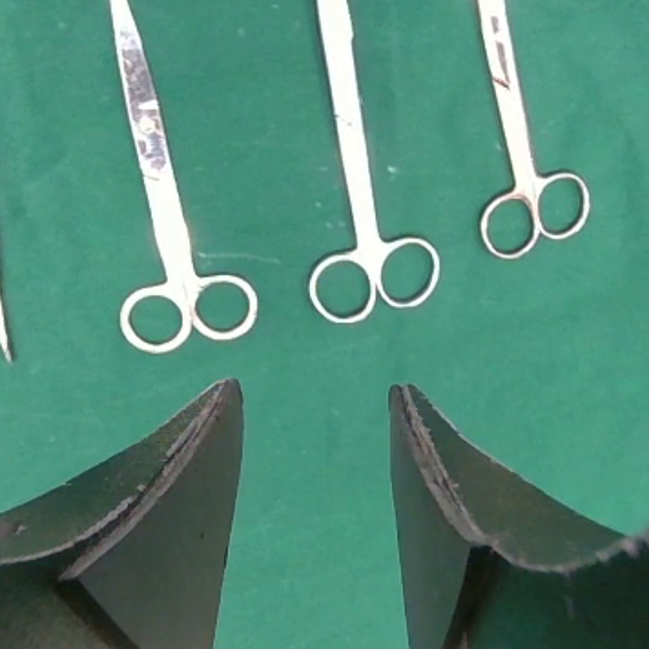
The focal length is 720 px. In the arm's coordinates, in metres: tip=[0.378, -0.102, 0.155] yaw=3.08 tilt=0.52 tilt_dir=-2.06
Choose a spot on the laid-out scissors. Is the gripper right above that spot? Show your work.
Laid-out scissors: at (372, 250)
Going straight down, the gripper lands at: (251, 214)
Error right in the image ≈ 0.047 m
Error up in the image ≈ -0.018 m
Image right, in the arm's axes = (cos(yaw), sin(yaw)) = (cos(3.08), sin(3.08)) = (-0.998, 0.062)
Image up, in the arm's axes = (-sin(yaw), cos(yaw)) = (-0.062, -0.998)
Move = error right × image right + error up × image up = 0.047 × (-0.998, 0.062) + (-0.018) × (-0.062, -0.998) = (-0.046, 0.021) m
Target = tip + move = (0.378, -0.102) + (-0.046, 0.021) = (0.332, -0.081) m
Length of the move = √((-0.046)² + 0.021²) = 0.051 m
Lined up (within 0.02 m)? 0.051 ≥ 0.02, so no
